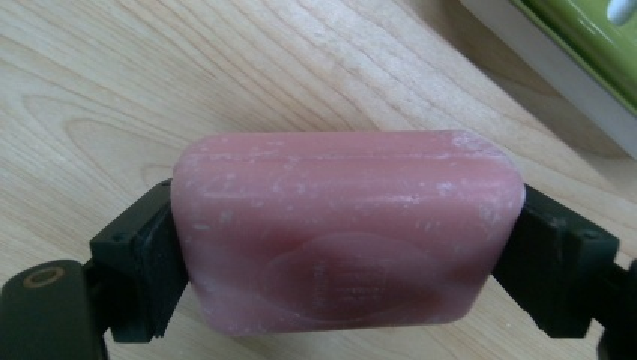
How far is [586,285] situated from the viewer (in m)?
0.062

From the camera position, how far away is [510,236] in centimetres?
7.6

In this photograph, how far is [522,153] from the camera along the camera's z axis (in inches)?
4.90

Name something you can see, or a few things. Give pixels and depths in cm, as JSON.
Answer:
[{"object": "pink soap bar", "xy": [346, 231], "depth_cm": 6.3}]

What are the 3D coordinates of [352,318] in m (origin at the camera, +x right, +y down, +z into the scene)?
(0.008, 0.034, 0.080)

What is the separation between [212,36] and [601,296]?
0.125 m

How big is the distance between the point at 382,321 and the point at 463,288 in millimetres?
21

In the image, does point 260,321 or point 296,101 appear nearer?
point 260,321

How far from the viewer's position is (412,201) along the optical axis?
62 millimetres

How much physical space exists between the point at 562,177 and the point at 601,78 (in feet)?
0.161

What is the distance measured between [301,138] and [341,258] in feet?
0.088

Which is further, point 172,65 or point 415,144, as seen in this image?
point 172,65

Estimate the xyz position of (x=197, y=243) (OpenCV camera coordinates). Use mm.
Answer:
(-24, 13, 65)

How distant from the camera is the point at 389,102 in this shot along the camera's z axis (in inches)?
4.66

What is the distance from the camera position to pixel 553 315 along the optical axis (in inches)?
2.59

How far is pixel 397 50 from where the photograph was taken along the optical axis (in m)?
0.114

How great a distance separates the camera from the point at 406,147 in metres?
0.068

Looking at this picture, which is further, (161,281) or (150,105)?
(150,105)
